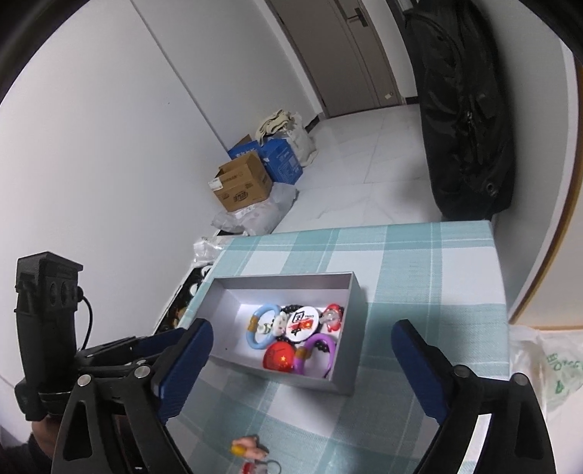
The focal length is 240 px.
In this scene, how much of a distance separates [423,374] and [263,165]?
1.342m

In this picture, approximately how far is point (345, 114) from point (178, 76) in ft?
5.798

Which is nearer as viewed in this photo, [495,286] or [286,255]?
[495,286]

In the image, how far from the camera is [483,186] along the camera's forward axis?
0.893 ft

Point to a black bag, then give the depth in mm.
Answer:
[461,104], 223 mm

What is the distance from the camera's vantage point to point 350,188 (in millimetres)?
1180

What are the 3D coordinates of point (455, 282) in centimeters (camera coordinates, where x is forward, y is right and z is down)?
(19.7, 16.9, 4.4)

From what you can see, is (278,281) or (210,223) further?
(210,223)

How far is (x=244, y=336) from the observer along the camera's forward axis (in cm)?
27.5

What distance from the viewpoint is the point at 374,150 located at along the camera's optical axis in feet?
4.565

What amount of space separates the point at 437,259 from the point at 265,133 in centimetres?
139.8

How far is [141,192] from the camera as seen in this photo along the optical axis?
3.103 ft

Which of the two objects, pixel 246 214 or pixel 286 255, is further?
pixel 246 214

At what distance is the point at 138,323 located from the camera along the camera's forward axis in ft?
2.950

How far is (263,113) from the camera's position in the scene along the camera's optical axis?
5.421ft

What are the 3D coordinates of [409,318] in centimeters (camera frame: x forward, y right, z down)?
(19.9, 11.4, 7.8)

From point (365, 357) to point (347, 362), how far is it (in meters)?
0.040

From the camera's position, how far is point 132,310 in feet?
2.898
